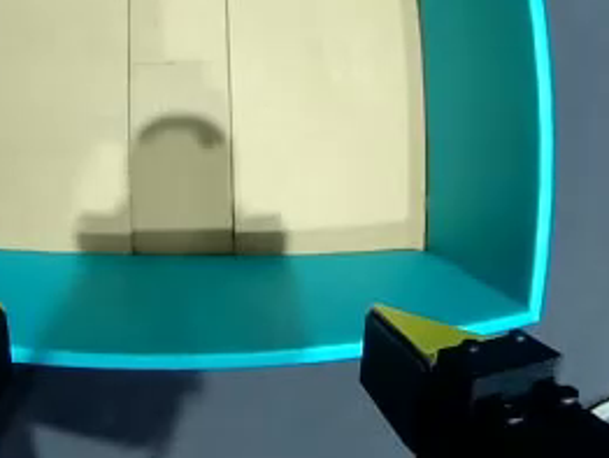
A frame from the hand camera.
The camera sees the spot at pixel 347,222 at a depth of 352 mm.
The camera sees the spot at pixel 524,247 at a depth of 250 mm.
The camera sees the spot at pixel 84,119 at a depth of 298 mm.
